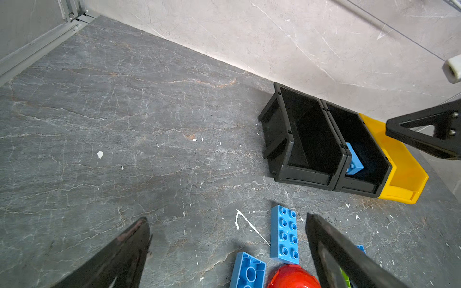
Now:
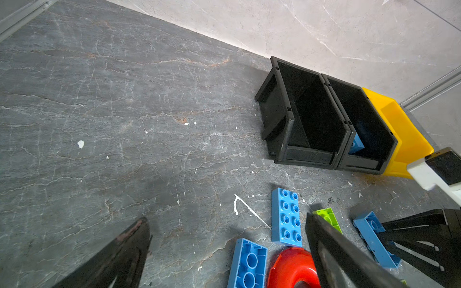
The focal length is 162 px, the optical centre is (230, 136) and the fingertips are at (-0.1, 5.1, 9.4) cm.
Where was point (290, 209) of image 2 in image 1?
[289, 226]
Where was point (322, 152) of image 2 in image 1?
[320, 173]
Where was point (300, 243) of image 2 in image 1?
[297, 261]
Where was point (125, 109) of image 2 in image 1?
[141, 123]
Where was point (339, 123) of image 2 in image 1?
[336, 147]
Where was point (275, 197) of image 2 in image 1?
[274, 214]
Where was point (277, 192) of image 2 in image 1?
[277, 209]
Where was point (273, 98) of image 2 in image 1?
[275, 119]
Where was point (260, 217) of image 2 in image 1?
[260, 233]
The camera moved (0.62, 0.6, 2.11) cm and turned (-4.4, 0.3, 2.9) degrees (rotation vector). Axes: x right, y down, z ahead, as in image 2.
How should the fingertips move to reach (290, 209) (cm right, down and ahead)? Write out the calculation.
In image 1: (289, 226)
Lens distortion: small
Without the rotation = (289, 226) rotated by (4.4, -0.3, -2.9) degrees = (290, 207)
Disparity in y = 207 - 209 = -2 px, too small to triangulate
Depth by eye ≈ 22.4 cm
Right of the camera ≈ 8.4 cm
Down from the camera ≈ 9.4 cm
From the fingertips = (right, down, depth) - fingertips = (8.4, 9.4, 22.4) - (-0.1, 5.1, 9.4) = (8.5, 4.3, 13.0) cm
If I closed now, would that point be between the fingertips? no
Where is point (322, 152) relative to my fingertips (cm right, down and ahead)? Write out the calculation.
In image 1: (320, 173)
Lens distortion: small
Without the rotation = (320, 173) rotated by (4.4, -0.3, -2.9) degrees = (319, 156)
Disparity in y = 156 - 152 = 4 px, too small to triangulate
Depth by eye ≈ 26.4 cm
Right of the camera ≈ 15.0 cm
Down from the camera ≈ 2.4 cm
From the fingertips = (right, down, depth) - fingertips = (15.0, 2.4, 26.4) - (-0.1, 5.1, 9.4) = (15.1, -2.7, 17.0) cm
If I closed now, would that point be between the fingertips? no
